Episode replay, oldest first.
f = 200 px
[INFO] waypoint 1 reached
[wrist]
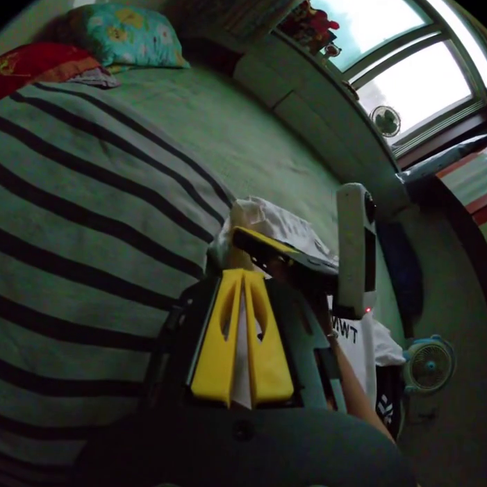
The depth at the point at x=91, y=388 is ten centimetres.
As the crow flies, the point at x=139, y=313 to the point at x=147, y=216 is nine centimetres.
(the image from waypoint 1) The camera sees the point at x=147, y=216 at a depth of eighteen centimetres.
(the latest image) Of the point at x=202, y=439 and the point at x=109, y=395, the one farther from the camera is the point at x=109, y=395.
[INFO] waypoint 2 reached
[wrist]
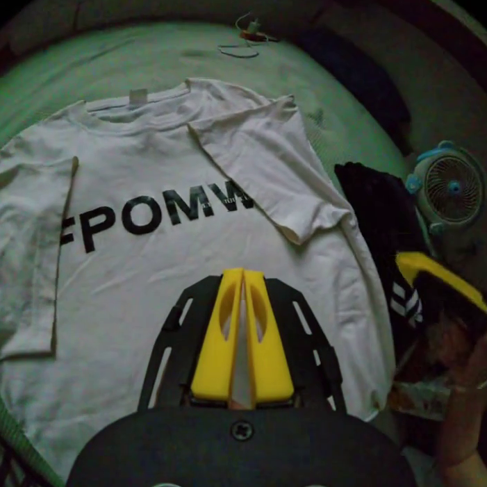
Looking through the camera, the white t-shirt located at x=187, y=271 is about twenty-four centimetres away.
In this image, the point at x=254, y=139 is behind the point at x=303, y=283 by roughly seven centimetres.
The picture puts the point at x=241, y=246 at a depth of twenty-eight centimetres.
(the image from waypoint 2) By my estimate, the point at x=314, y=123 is fifty-one centimetres from the camera.
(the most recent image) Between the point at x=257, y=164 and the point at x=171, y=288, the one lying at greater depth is the point at x=257, y=164.
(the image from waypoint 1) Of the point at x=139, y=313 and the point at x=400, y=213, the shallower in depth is the point at x=139, y=313.
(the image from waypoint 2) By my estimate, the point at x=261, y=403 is five centimetres from the camera.
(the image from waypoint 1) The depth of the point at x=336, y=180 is one hundred fifty-four centimetres.
